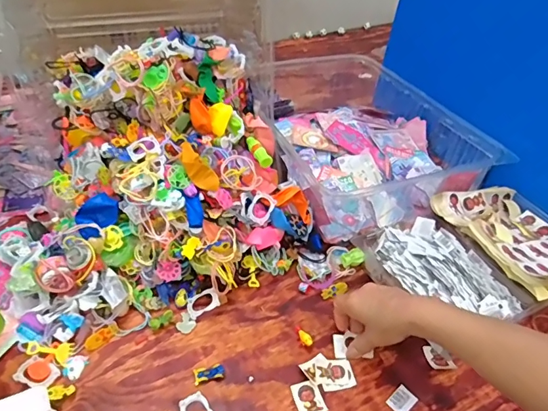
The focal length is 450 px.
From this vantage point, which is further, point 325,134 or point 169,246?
point 325,134

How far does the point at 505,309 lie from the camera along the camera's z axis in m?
0.553

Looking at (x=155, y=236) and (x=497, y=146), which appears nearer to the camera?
(x=155, y=236)

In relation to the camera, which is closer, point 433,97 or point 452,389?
point 452,389

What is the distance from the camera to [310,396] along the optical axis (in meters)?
0.509

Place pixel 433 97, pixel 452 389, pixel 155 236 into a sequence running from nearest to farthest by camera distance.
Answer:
pixel 452 389
pixel 155 236
pixel 433 97

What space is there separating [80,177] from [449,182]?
0.554m

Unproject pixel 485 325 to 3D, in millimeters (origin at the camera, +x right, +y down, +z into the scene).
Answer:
(199, 113, 418)

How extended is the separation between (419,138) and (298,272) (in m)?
0.381

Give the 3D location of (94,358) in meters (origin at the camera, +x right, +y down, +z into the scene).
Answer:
(-0.214, 0.183, 0.534)

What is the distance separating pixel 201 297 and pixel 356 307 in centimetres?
21.1

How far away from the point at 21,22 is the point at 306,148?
1.555ft

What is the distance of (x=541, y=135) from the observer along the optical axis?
639 millimetres

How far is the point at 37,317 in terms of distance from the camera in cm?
54.9

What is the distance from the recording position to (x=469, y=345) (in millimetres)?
416

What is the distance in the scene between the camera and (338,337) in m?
0.569

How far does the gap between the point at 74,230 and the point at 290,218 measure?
0.293 m

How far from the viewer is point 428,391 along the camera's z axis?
0.521 metres

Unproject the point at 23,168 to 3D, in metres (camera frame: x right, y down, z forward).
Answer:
(-0.443, -0.066, 0.793)

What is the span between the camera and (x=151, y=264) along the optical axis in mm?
590

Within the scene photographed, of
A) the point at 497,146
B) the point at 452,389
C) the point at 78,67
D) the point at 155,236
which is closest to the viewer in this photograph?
the point at 452,389

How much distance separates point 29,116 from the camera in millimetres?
900

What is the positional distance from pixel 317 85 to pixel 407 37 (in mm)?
375
